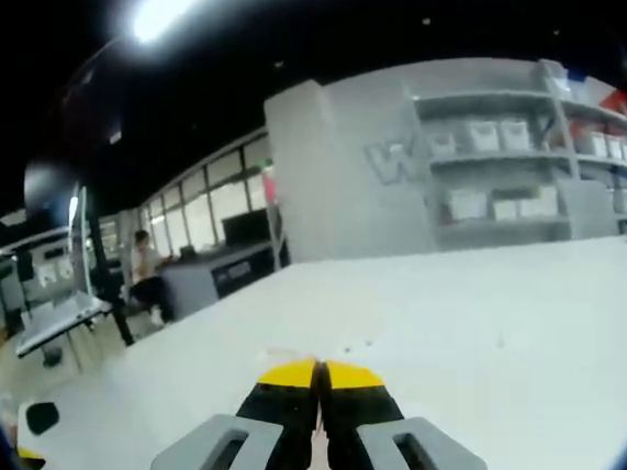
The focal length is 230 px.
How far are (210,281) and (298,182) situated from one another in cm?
145.8

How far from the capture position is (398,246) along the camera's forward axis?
2374 millimetres

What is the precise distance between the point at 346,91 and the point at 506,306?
278.0 cm

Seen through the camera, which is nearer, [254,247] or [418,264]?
[418,264]

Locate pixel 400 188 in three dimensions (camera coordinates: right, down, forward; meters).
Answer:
(0.908, -0.502, 2.309)

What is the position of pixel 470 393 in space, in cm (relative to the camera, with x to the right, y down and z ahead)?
(17.4, 16.9, 16.7)

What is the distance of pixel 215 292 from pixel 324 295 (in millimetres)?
1658

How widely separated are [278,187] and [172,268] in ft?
5.019

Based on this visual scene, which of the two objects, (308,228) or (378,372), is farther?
(308,228)

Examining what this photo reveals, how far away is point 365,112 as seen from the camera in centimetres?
235.2

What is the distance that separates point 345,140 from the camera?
2.489 meters

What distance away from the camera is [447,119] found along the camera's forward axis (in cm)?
190.0

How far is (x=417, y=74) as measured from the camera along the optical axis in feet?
6.569

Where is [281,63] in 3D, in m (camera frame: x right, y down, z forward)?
(-0.321, -1.779, 1.906)

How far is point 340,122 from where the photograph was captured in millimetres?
2476

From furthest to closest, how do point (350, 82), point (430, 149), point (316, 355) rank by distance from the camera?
point (350, 82), point (430, 149), point (316, 355)

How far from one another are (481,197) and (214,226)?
160.18 inches

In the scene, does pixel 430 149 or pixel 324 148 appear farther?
pixel 324 148

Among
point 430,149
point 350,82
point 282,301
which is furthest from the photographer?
point 350,82

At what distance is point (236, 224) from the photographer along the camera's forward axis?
2964 millimetres

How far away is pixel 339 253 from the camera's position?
2649 millimetres

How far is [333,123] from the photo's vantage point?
2506 millimetres

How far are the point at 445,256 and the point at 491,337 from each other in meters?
0.542
